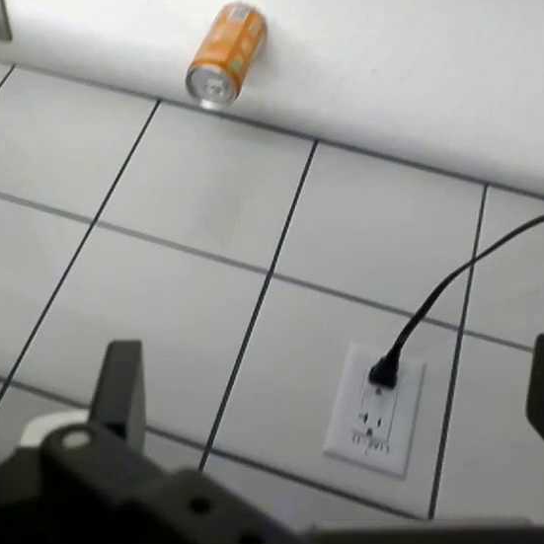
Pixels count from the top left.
The can measures 0.05 metres across.
The longest visible dimension of the can is 0.11 metres.
The depth of the can is 0.72 metres.
